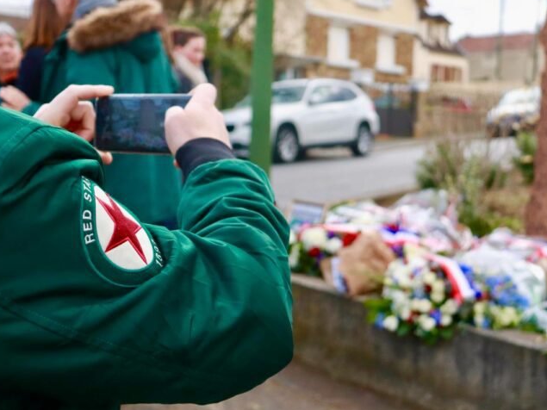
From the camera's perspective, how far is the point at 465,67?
47195mm

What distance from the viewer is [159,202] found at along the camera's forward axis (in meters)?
3.44

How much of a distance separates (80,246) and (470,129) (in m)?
7.10

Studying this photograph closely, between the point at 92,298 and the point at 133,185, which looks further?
the point at 133,185

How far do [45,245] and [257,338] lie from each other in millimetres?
312

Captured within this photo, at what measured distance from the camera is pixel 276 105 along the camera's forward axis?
15.4 m

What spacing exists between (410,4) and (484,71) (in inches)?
1165

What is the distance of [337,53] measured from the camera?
31202 millimetres

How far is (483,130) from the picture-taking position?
749cm

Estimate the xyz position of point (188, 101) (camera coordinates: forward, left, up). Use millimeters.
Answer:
(1441, 163, 198)

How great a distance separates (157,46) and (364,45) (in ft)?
98.3

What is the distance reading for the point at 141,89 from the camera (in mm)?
3405

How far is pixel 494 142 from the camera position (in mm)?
7636

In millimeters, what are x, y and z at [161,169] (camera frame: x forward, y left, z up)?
(3494, 518, 165)

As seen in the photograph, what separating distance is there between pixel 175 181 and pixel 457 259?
1563mm

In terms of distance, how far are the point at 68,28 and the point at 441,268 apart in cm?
213

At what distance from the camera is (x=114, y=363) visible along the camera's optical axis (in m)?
0.92

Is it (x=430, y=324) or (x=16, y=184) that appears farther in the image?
(x=430, y=324)

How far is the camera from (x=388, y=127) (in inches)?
1072

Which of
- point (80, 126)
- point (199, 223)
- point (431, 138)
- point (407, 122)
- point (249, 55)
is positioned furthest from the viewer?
point (407, 122)

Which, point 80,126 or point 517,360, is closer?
point 80,126

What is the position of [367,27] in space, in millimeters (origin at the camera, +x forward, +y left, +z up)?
(32305, -4018, 7574)

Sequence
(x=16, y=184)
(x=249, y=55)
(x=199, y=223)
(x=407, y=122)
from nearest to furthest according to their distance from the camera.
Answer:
1. (x=16, y=184)
2. (x=199, y=223)
3. (x=249, y=55)
4. (x=407, y=122)
